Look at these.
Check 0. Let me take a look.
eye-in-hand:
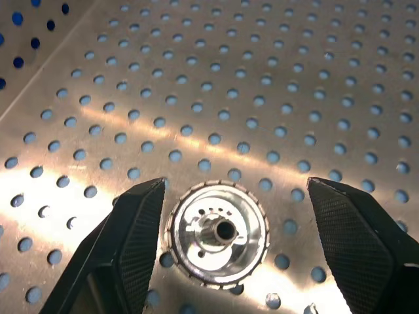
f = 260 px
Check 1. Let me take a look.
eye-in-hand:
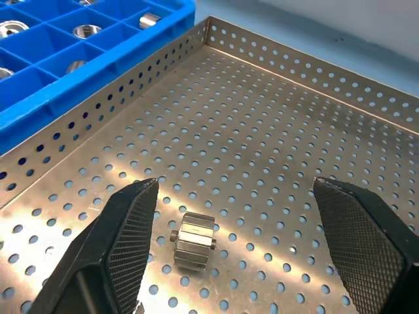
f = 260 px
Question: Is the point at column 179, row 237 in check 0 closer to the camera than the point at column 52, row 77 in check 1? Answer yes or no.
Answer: Yes

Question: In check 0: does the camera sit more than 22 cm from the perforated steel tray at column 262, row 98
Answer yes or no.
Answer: No

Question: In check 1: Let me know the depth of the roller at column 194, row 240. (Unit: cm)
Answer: ~17.2 cm

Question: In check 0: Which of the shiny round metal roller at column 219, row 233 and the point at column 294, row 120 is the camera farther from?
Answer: The point at column 294, row 120

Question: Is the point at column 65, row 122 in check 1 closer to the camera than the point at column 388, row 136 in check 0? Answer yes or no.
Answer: No

